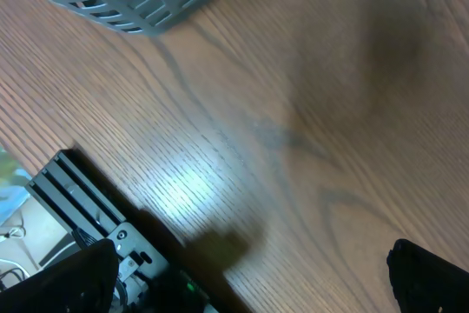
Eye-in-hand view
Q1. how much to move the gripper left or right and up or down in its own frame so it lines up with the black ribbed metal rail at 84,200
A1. left 0.184 m / down 0.108 m

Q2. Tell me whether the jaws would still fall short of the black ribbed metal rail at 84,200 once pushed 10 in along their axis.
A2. nope

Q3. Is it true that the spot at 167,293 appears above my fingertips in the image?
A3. nope

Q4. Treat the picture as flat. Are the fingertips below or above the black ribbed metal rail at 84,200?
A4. below

